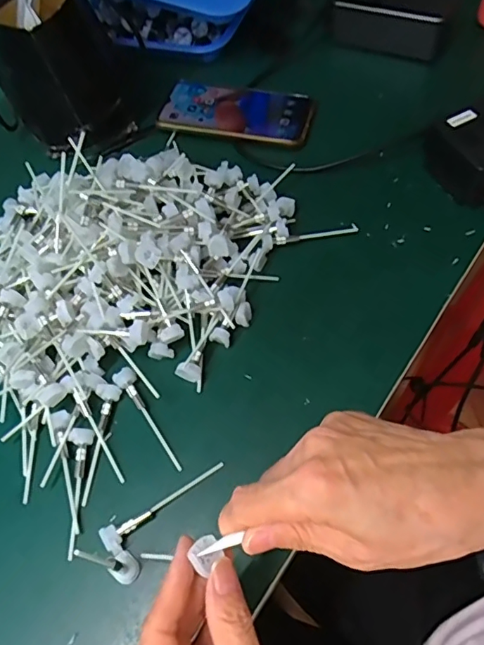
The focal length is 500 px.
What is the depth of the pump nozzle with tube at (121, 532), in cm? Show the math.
Edges: (111, 556), (222, 462)
Real size across the line of sight: about 10.1 cm
Apparent size = sqrt((222 - 111)^2 + (556 - 462)^2) = 145 px
Depth = focal length * real size / apparent size = 500 * 10.1 / 145 = 34.8 cm
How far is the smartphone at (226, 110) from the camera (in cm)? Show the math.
Edges: (163, 106), (310, 124)
Real size across the line of sight: about 16.0 cm
Apparent size = sqrt((310 - 163)^2 + (124 - 106)^2) = 148 px
Depth = focal length * real size / apparent size = 500 * 16.0 / 148 = 54.1 cm
